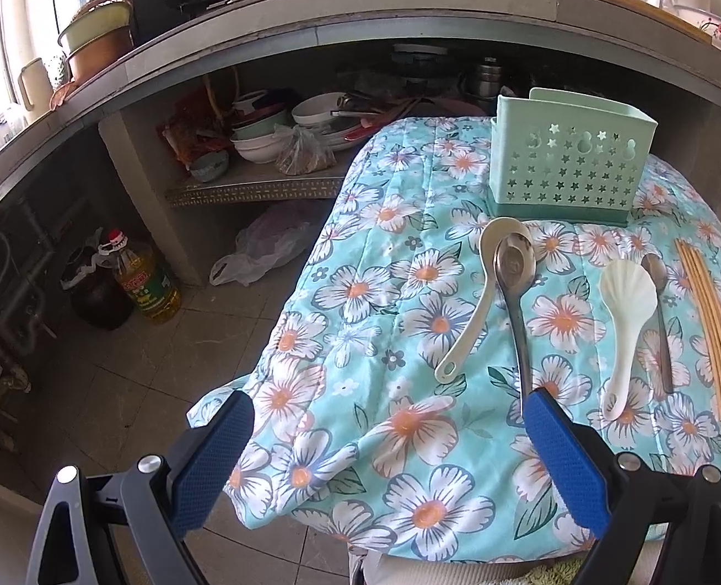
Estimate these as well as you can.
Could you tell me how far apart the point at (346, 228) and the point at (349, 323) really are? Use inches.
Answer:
4.9 inches.
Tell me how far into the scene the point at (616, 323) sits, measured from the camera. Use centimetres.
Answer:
23.4 centimetres.
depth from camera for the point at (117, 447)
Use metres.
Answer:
0.717 metres.
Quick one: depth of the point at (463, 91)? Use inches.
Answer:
31.8 inches.
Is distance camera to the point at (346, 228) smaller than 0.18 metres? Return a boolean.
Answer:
False
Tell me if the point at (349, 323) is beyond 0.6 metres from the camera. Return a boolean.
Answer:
False
